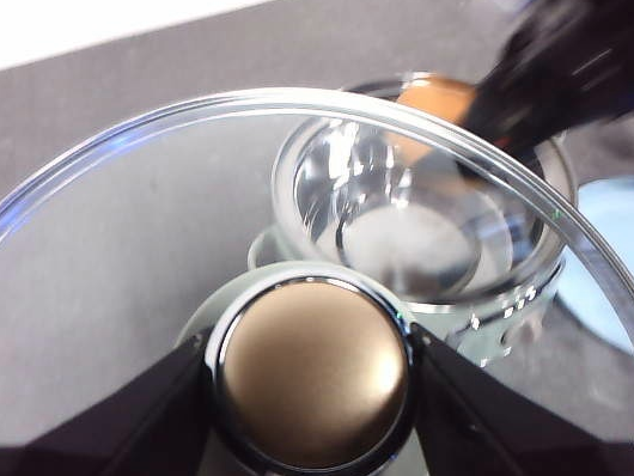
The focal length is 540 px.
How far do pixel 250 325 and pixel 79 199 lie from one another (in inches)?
23.20

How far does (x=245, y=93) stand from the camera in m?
0.19

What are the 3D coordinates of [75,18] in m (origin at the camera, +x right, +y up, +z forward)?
(-0.336, 0.307, 0.756)

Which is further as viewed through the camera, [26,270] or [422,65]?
[422,65]

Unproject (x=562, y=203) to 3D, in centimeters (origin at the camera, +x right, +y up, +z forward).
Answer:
(7.7, 1.1, 17.2)

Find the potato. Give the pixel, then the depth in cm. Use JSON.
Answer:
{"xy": [437, 99], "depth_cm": 48.7}

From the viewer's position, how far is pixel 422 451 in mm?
114

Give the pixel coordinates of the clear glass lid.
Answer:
(101, 256)

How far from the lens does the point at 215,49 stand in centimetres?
78.4

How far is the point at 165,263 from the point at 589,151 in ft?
1.60

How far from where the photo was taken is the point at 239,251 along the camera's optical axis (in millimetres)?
577

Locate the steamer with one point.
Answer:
(422, 233)

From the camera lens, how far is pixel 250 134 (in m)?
0.68

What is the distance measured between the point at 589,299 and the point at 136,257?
451 millimetres

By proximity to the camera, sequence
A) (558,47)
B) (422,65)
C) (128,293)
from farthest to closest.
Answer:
(422,65)
(128,293)
(558,47)

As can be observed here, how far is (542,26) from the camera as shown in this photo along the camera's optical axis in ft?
0.91

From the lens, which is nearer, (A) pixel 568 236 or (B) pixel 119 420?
(B) pixel 119 420

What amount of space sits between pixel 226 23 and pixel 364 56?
0.750ft

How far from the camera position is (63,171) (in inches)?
6.70

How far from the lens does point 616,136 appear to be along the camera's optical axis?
635mm
